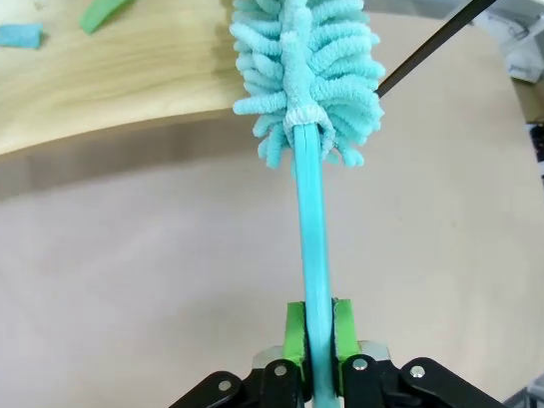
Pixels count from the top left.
**Question:** Tell me the distance between the camera and point (x=115, y=18). I need it in centimetres. Just the number.
**Answer:** 21.5

**Question:** From the camera's point of view, is the shelf seen at (x=121, y=88) or the duster seen at (x=307, y=68) farther away?
**Answer:** shelf

**Question:** is point (x=226, y=162) nearer to camera compared to point (x=137, y=17)
Reply YES or NO.
**Answer:** NO.

